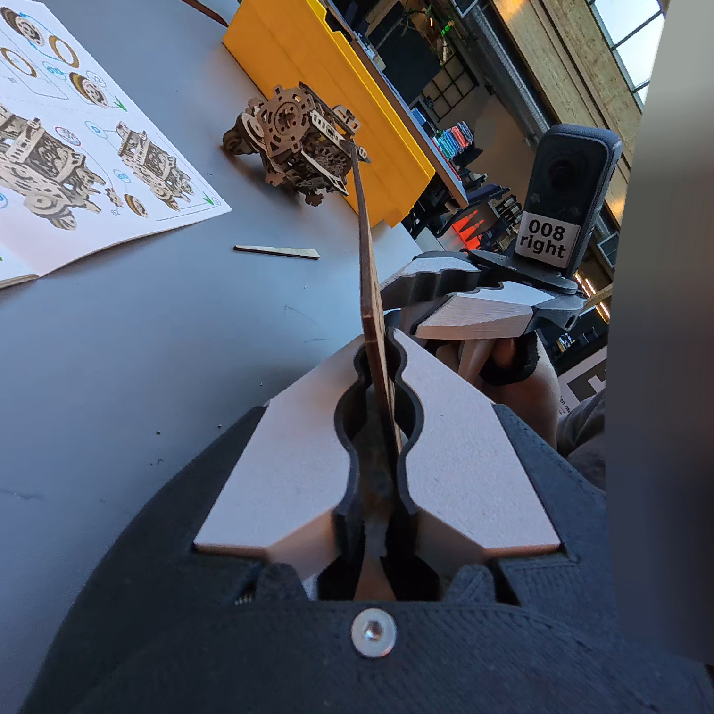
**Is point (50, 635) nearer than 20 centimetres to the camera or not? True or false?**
true

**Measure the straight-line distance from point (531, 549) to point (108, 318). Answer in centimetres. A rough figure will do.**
The distance is about 17 centimetres.

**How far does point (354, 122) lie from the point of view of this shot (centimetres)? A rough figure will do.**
36 centimetres or so.

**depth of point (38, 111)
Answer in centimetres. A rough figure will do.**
The camera is 19 centimetres from point (38, 111).

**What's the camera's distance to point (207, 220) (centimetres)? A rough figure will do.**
It's roughly 25 centimetres from the lens.

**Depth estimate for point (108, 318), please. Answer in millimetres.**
Roughly 161 millimetres from the viewpoint.

